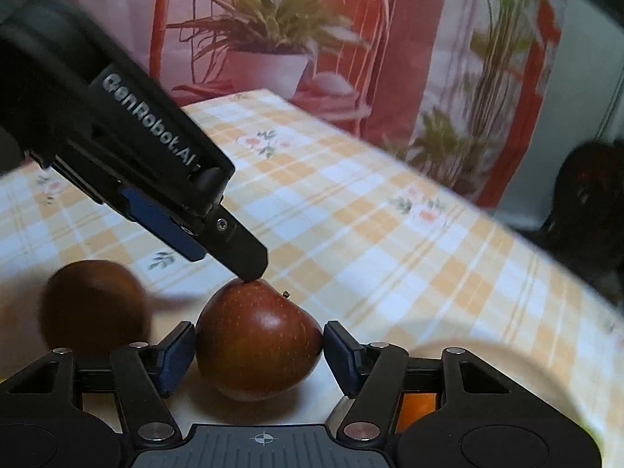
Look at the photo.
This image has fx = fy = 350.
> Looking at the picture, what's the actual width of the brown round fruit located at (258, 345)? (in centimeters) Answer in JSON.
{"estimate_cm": 4.8}
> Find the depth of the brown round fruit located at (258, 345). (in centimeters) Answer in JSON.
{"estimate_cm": 12.0}
